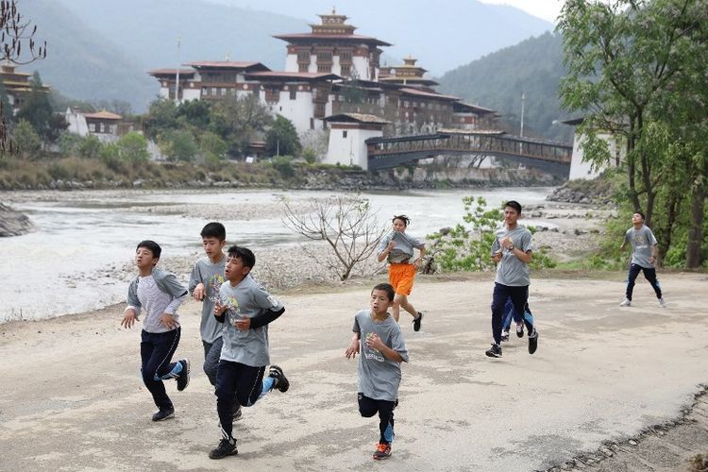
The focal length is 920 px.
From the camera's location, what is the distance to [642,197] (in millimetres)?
19594

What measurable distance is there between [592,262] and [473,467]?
48.9ft

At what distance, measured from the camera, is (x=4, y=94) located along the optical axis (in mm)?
67000

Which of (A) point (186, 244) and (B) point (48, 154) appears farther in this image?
(B) point (48, 154)

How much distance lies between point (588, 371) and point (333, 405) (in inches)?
106

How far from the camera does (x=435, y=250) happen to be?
18.8 m

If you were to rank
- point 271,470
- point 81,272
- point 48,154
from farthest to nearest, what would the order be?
1. point 48,154
2. point 81,272
3. point 271,470

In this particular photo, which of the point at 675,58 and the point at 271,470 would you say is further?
the point at 675,58

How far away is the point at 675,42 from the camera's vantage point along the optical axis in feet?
52.4

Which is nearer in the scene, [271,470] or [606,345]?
[271,470]

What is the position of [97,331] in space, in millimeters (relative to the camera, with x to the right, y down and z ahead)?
(-2939, 1099, 10562)

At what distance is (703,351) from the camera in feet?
30.8

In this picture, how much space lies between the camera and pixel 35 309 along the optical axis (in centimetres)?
1625

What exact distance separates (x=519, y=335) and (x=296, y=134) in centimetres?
6922

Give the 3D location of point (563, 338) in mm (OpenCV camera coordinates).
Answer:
(2245, 1100, 9891)

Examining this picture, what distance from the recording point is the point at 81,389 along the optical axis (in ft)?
24.0

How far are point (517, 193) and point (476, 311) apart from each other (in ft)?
222

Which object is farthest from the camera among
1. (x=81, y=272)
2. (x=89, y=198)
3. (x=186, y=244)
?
(x=89, y=198)

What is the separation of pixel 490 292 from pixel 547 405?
6558 millimetres

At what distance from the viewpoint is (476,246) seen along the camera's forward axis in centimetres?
1892

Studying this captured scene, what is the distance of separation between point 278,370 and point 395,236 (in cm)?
378

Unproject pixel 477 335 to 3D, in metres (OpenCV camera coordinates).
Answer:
(1.32, 1.07, 9.88)

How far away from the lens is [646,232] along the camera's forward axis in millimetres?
11852
